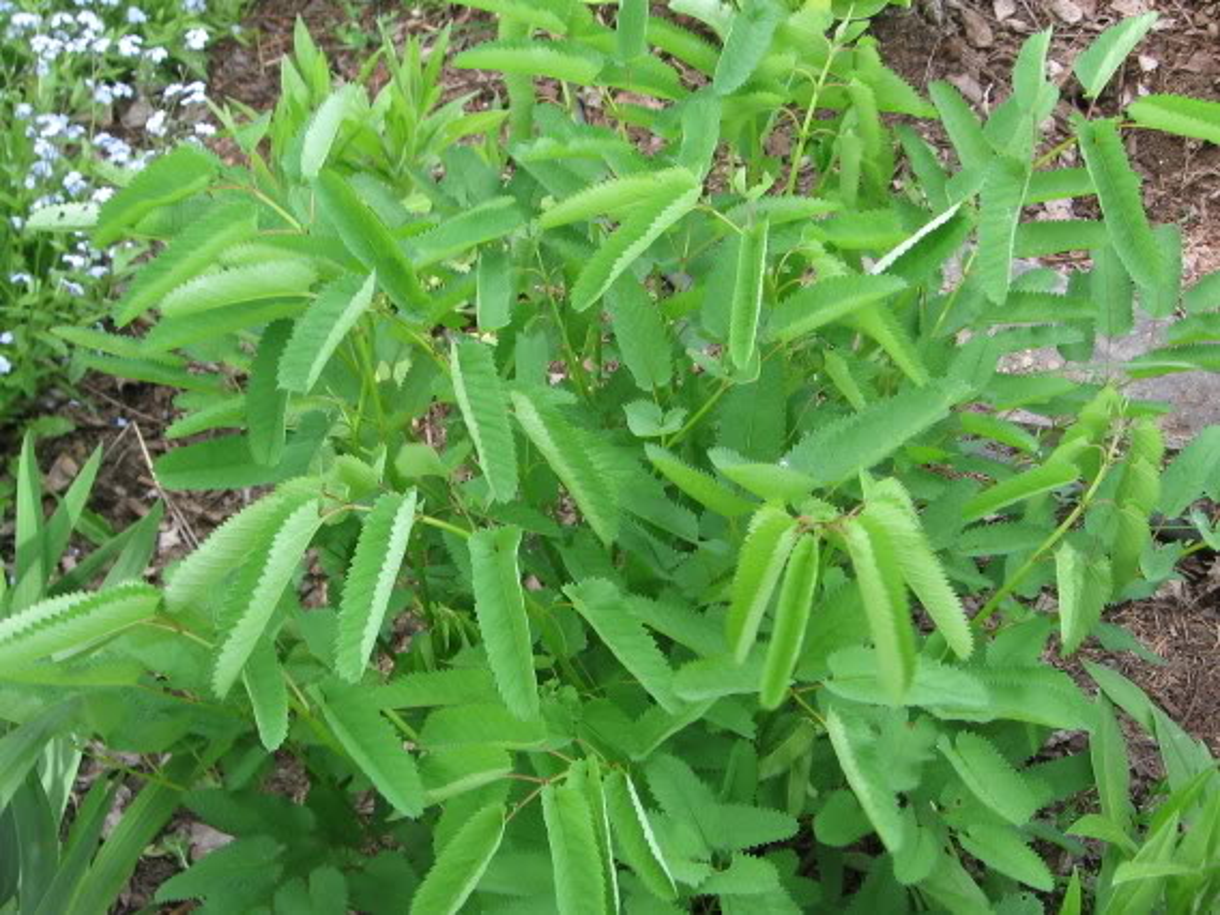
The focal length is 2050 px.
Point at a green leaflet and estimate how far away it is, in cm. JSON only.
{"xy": [263, 593], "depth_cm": 66.6}
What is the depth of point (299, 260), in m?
0.730
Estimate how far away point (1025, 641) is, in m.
0.829
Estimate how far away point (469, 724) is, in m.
0.750
